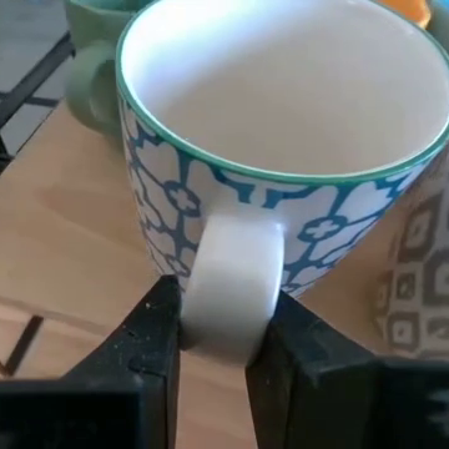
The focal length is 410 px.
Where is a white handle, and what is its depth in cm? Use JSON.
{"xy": [236, 272], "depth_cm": 7.7}
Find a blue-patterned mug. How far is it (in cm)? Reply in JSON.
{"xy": [238, 74], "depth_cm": 12.6}
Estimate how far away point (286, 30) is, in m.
0.118
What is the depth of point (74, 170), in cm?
25.8
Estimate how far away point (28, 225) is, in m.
0.229
